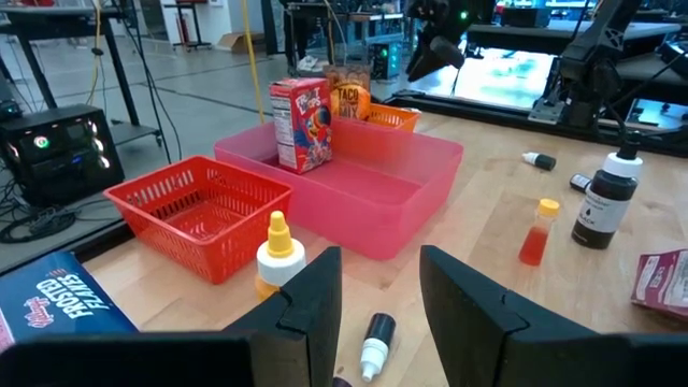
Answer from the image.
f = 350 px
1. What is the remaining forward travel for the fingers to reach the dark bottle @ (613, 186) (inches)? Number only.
8.2
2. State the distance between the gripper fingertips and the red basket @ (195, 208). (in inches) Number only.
13.8
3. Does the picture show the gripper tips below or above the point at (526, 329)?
above
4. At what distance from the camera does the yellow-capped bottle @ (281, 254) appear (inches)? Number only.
7.4
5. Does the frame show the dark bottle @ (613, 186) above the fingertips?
yes
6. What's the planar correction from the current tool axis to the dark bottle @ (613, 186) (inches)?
9.3 right and 1.8 down
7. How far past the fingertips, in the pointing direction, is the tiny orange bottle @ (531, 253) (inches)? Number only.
7.7
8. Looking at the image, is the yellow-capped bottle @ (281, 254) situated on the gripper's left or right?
left
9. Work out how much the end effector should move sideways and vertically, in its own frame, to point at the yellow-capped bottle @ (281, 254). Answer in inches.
1.8 left and 1.5 down
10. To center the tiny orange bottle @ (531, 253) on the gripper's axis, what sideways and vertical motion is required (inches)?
6.5 right and 4.2 down
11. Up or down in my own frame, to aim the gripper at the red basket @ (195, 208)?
down
